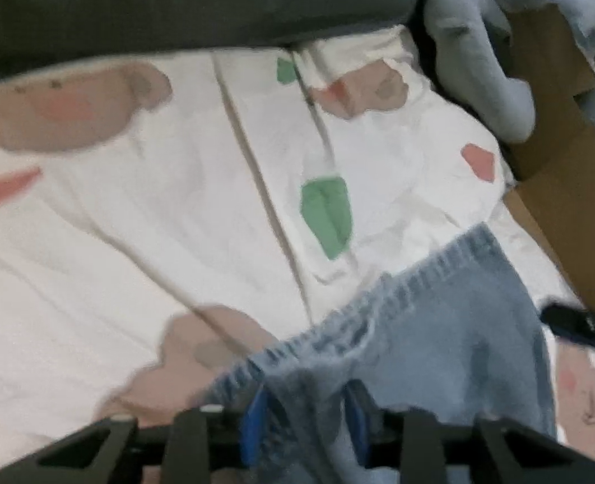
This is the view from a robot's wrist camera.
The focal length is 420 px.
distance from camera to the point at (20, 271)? 8 in
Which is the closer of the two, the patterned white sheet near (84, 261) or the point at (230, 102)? the patterned white sheet near (84, 261)
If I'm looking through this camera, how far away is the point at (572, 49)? 21 in
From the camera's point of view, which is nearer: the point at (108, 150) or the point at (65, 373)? the point at (65, 373)
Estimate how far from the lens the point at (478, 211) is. 18 in
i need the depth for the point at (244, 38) 17 in
